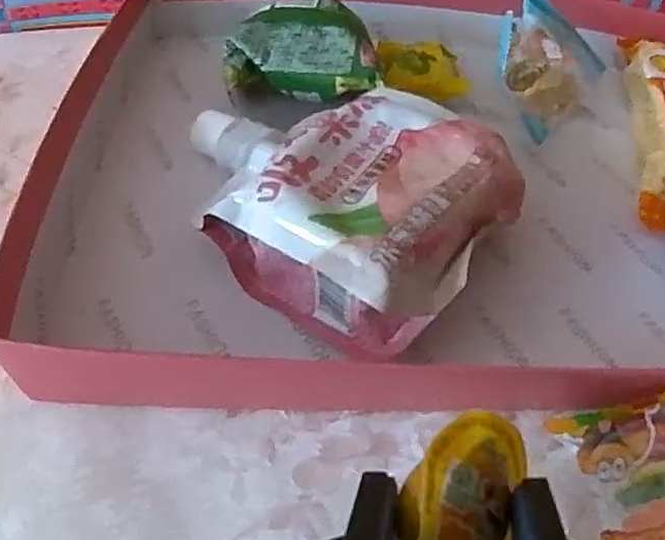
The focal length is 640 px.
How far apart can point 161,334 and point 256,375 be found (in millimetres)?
44

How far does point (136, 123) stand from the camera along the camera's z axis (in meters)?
0.22

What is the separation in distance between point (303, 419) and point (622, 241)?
4.67 inches

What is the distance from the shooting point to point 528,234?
0.626 feet

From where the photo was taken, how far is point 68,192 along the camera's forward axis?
18.3 cm

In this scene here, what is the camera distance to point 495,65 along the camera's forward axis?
24.5 centimetres

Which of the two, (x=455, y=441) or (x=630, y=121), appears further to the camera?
(x=630, y=121)

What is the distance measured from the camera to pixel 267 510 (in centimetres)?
14.1

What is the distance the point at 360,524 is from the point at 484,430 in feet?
0.10

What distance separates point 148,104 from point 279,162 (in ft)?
0.29

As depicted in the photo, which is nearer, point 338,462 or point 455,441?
point 455,441

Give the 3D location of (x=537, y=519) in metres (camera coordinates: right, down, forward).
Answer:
(0.033, 0.041, 0.094)

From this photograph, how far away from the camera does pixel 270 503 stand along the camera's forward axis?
14.2 cm

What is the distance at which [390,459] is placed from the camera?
14.9 cm

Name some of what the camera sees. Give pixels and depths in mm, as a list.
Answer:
- yellow snack packet [459,528]: 102 mm

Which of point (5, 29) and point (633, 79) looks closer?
point (633, 79)

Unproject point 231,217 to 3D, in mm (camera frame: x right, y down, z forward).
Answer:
(-26, -13, 158)

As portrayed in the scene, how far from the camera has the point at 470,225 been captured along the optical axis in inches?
6.22
